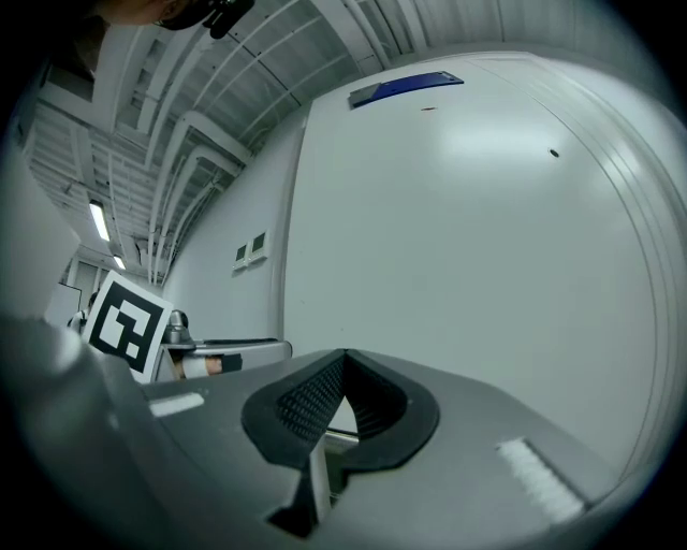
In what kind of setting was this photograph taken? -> An indoor room, possibly a workspace
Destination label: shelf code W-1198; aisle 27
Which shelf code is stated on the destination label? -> W-1198
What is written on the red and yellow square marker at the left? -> The square marker at the left is black and white rather than red and yellow, and it bears a blocky pattern instead of writing.
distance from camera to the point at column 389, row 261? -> 16.8cm.
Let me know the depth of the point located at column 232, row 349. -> 10.9cm.
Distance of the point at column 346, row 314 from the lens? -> 17.3cm.
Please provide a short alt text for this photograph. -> A fisheye view past a gripper shows a large white panel, a black-and-white square marker and exposed ceiling pipes.
